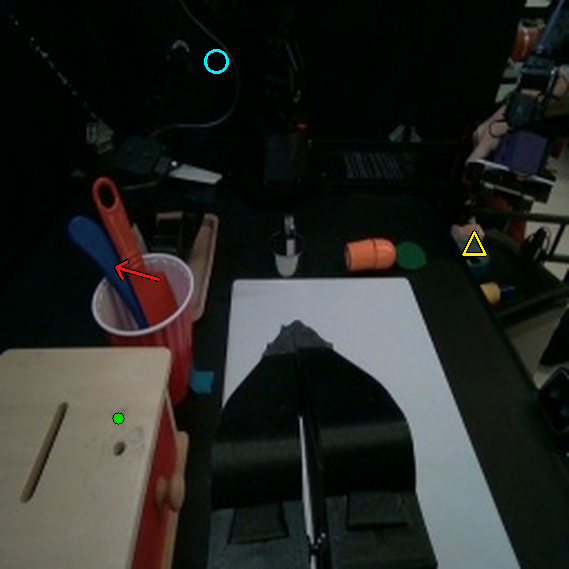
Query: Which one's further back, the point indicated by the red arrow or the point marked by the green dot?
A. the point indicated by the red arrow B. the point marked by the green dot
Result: A.
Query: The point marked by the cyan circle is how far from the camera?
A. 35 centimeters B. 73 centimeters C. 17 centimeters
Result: B.
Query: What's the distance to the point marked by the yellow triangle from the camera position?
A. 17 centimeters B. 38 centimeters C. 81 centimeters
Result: C.
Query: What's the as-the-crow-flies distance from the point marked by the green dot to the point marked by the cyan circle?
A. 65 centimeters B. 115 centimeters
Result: A.
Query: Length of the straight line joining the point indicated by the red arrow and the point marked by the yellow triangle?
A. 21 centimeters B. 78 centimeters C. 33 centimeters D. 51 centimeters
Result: B.
